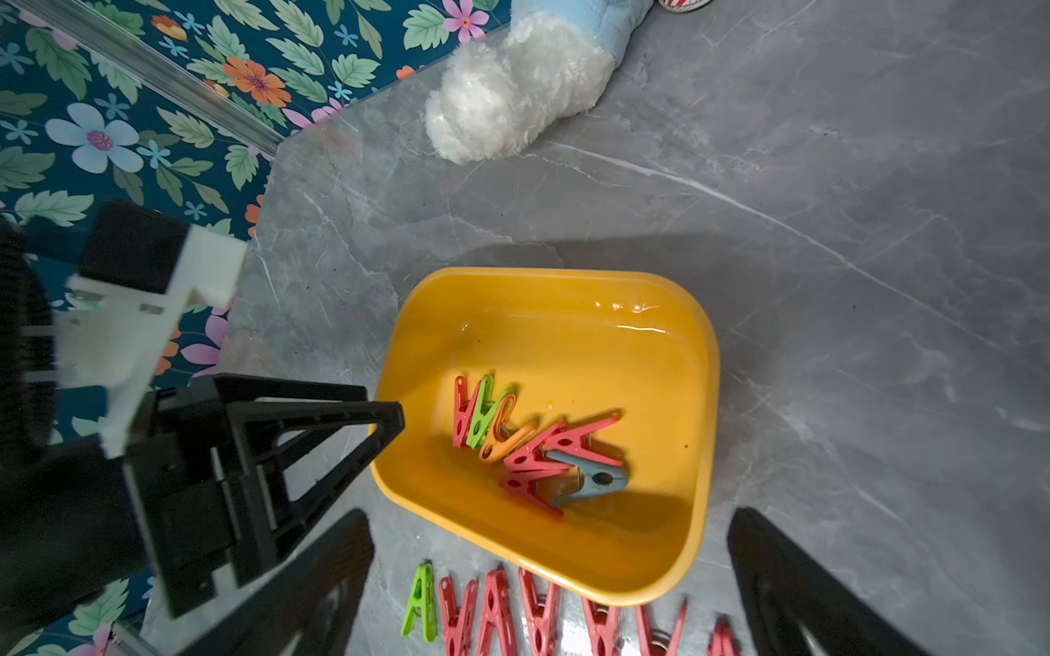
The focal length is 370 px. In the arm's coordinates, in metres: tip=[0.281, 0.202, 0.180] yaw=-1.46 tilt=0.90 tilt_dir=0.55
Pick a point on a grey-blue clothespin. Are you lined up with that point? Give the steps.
Grey-blue clothespin: at (603, 476)
Where the gripper would land if lowered vertically: (664, 487)
Offset right in the picture ~ -0.040 m
Offset up in the picture ~ 0.005 m
Picture right, in the arm's axes = (cos(yaw), sin(yaw)) = (cos(-1.46), sin(-1.46)) = (0.111, -0.994)
Picture up, in the arm's axes = (-sin(yaw), cos(yaw)) = (0.994, 0.111)
Move = offset right * picture right + offset up * picture up = -0.040 * (0.111, -0.994) + 0.005 * (0.994, 0.111) = (0.001, 0.040) m
New position = tip + move = (0.281, 0.202) + (0.001, 0.040) = (0.282, 0.242) m
Length of the move = sqrt(0.001**2 + 0.040**2) = 0.040 m
Lined up (within 0.02 m)? 0.040 >= 0.02, so no
